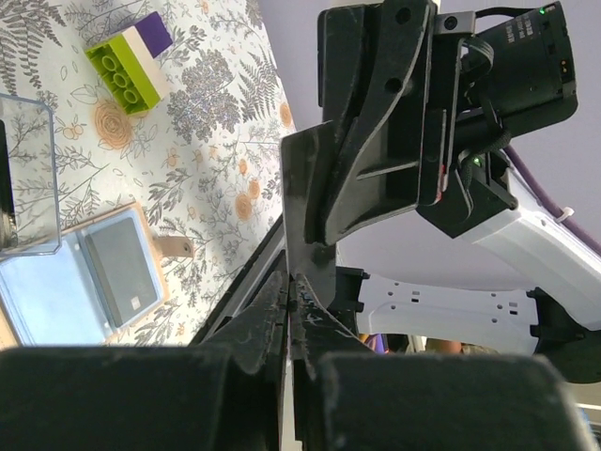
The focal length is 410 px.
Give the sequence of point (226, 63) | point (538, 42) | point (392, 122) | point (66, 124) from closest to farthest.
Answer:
point (392, 122) < point (538, 42) < point (66, 124) < point (226, 63)

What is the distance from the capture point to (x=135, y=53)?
1.168ft

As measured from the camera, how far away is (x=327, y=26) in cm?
20.2

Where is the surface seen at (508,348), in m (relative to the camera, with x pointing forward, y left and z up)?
(0.443, -0.228, -0.135)

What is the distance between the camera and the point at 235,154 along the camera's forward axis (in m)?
0.544

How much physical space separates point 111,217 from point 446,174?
0.918ft

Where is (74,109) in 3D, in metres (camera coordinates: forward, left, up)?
(0.333, 0.189, 0.097)

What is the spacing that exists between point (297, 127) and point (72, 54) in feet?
1.471

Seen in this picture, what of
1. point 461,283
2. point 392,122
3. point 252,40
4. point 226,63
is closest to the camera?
point 392,122

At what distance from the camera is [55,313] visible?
30.6 cm

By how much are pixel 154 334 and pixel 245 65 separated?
39.2cm

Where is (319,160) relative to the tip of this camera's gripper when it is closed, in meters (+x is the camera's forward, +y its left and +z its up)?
(0.020, -0.013, 0.047)

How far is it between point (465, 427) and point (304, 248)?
0.436ft

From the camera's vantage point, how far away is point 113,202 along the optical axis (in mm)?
363

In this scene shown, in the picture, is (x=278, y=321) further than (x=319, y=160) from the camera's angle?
No

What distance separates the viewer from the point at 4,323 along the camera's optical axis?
0.895 ft

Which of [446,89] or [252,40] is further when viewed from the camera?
[252,40]

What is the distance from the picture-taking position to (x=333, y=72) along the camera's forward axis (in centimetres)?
19.9

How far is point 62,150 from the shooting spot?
1.051 feet

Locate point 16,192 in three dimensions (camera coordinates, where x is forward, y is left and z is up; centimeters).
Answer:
(28.7, 20.6, 2.4)

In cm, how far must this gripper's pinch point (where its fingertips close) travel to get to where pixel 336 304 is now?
35.4

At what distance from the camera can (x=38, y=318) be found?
29.4 cm

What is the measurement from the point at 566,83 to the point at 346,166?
167mm

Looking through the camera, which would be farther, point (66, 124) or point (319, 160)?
point (66, 124)

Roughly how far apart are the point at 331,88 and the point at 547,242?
0.248 meters

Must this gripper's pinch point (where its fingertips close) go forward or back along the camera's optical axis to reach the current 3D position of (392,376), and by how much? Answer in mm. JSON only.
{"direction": "back", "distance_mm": 116}

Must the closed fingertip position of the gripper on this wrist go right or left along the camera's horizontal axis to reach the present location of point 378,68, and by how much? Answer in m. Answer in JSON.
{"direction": "right", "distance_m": 0.041}
